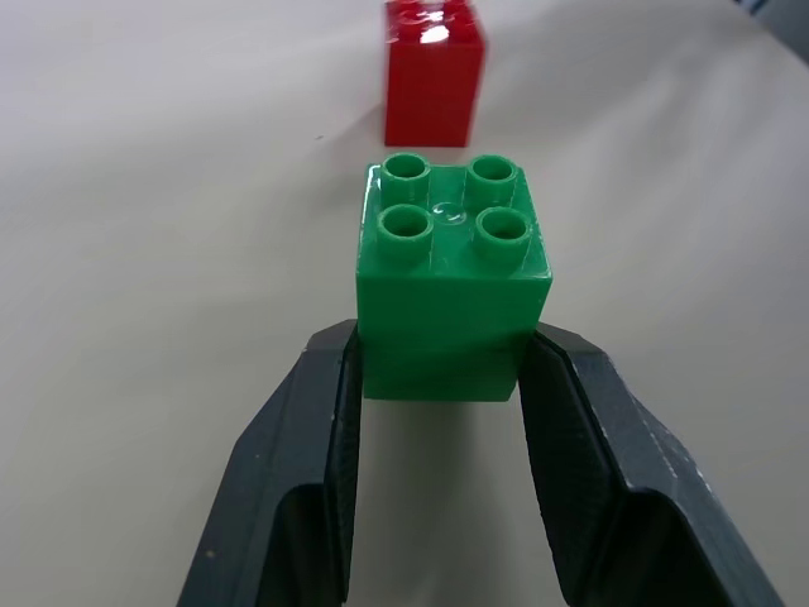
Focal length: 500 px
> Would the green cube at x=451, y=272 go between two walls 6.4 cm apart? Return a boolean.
true
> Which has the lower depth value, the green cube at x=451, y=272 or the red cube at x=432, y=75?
the green cube
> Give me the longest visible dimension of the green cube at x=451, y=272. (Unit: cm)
4.9 cm
